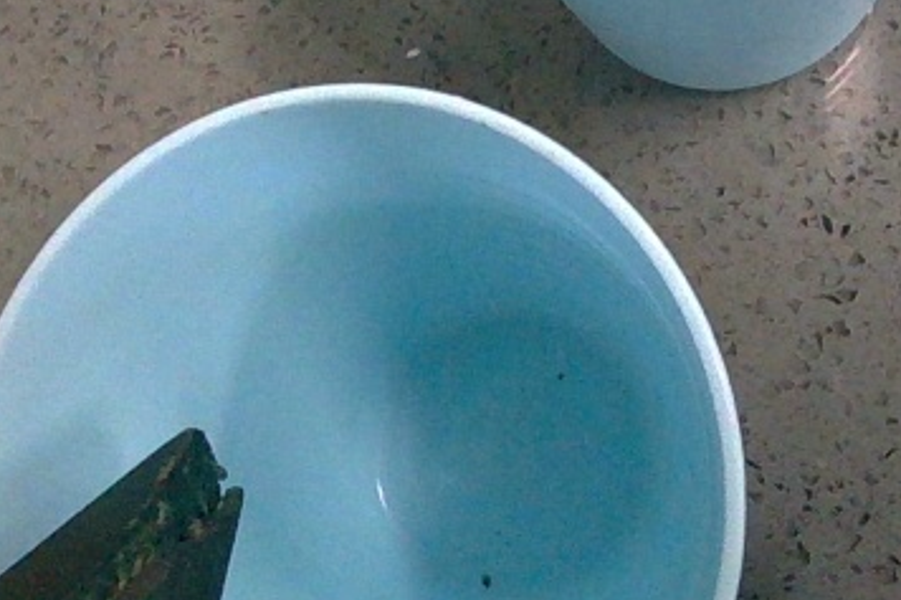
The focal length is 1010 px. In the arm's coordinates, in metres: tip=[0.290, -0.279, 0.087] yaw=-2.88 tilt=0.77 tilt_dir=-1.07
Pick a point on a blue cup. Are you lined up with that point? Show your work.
Blue cup: pixel (444, 358)
Spot straight below the gripper: (679, 452)
Offset right in the picture ≈ -0.039 m
Offset up in the picture ≈ 0.016 m
Picture right, in the arm's axes = (cos(yaw), sin(yaw)) = (cos(-2.88), sin(-2.88)) = (-0.966, -0.259)
Picture up, in the arm's axes = (-sin(yaw), cos(yaw)) = (0.259, -0.966)
Move = offset right · picture right + offset up · picture up = -0.039 · (-0.966, -0.259) + 0.016 · (0.259, -0.966) = (0.042, -0.005) m
Goal = tip + move = (0.290, -0.279) + (0.042, -0.005) = (0.332, -0.284) m
Length of the move = √(0.042² + (-0.005)²) = 0.042 m
Lined up (within 0.02 m)? 0.042 ≥ 0.02, so no
